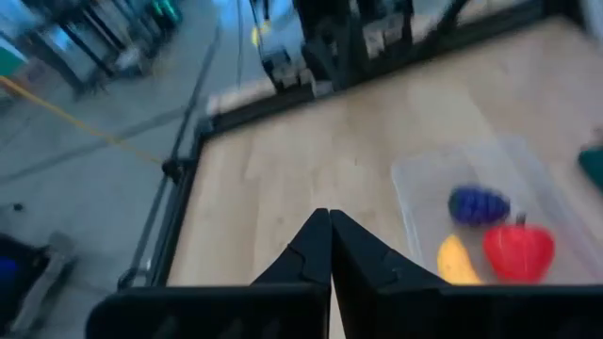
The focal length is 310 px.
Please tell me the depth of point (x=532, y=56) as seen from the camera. 18.7 inches.
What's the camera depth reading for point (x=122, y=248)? 75.8 inches.
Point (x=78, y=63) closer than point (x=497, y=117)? No.
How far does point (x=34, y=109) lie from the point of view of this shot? 192.6 inches.
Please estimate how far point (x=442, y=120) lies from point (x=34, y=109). 253.5 inches.
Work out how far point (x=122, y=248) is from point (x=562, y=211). 86.3 inches.
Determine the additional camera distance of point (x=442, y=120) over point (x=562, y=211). 5.7 inches.
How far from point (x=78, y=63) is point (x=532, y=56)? 218.5 inches.
